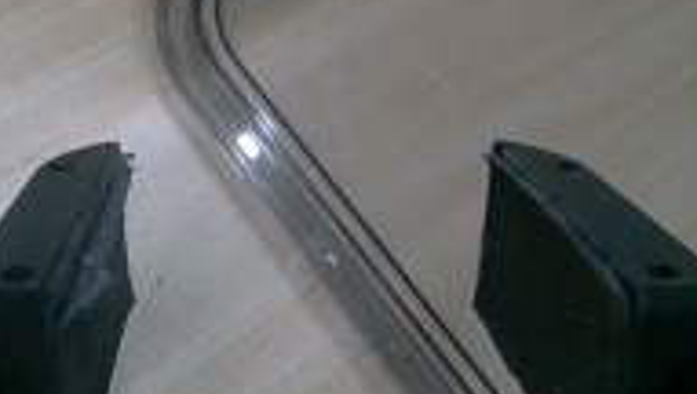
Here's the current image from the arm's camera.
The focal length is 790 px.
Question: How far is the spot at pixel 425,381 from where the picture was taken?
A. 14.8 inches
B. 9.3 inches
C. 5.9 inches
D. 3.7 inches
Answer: C.

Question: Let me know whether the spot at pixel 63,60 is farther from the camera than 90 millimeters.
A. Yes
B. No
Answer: A.

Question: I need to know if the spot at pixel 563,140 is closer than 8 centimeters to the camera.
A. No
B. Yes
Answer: A.

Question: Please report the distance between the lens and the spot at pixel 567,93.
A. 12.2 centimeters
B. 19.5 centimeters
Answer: B.

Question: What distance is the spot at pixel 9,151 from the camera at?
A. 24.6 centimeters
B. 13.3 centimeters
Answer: B.

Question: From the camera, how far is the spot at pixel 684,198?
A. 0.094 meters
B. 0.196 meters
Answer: B.

